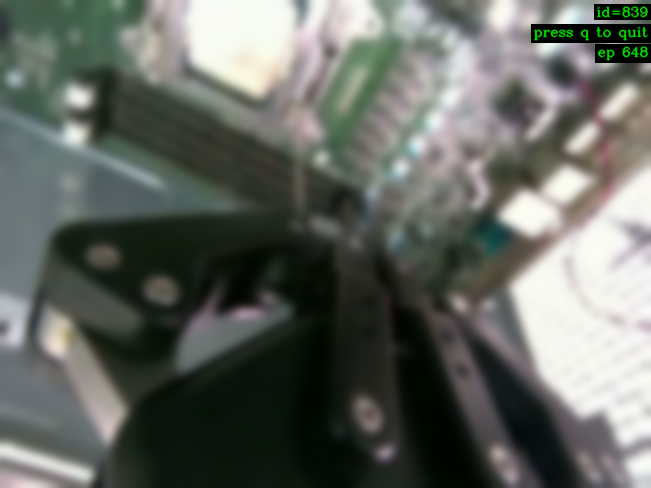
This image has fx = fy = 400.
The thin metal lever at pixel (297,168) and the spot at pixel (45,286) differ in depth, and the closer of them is the spot at pixel (45,286).
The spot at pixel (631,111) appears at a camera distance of 16.5 centimeters.
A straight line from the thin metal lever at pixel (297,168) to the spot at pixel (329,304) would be 13.5 centimeters long.
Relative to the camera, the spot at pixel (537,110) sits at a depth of 17.4 centimeters.
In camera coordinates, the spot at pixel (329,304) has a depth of 9.4 centimeters.
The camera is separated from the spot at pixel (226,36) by 17.3 centimeters.
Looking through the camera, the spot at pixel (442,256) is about 24.4 centimeters away.
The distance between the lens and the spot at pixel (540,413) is 9.1 centimeters.
